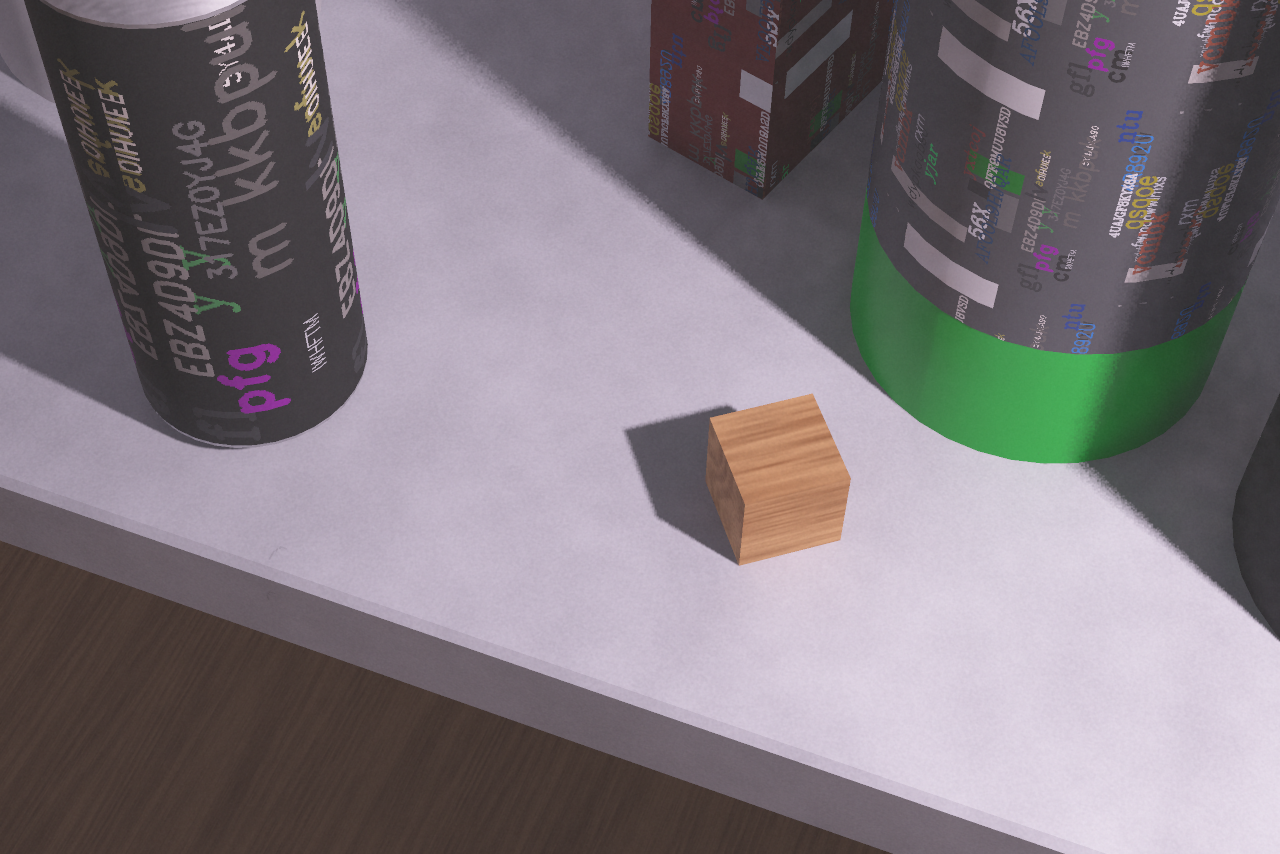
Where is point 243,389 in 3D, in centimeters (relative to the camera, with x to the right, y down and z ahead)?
(-8.6, -0.8, 43.2)

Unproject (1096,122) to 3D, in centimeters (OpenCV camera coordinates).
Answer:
(8.5, -5.7, 36.9)

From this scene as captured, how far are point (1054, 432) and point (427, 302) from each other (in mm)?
152

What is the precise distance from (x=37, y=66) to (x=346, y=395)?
0.135 meters

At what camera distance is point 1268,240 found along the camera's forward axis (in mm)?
497

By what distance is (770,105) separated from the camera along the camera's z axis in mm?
475

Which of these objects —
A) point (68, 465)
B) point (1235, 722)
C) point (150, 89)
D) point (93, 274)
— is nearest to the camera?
point (150, 89)

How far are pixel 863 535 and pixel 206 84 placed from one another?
0.175 metres

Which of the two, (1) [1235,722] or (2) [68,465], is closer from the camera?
(1) [1235,722]

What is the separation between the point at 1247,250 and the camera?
1.365ft

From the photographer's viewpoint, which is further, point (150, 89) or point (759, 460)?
point (759, 460)

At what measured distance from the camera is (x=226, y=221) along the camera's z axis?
390 mm

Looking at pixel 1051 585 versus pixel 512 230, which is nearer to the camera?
pixel 1051 585

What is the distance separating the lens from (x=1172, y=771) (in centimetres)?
40.8

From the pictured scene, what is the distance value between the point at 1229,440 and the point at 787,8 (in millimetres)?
143

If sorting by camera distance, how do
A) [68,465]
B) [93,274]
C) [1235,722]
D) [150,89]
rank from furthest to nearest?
[93,274]
[68,465]
[1235,722]
[150,89]

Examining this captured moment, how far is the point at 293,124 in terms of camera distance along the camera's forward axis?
384mm

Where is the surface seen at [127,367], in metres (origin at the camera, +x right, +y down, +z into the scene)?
(-0.121, -0.014, 0.468)

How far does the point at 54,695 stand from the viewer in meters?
1.138

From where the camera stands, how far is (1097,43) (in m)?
0.355

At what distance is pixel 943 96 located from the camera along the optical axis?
389 mm

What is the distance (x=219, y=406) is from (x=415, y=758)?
70.7cm

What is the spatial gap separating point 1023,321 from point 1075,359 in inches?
0.62
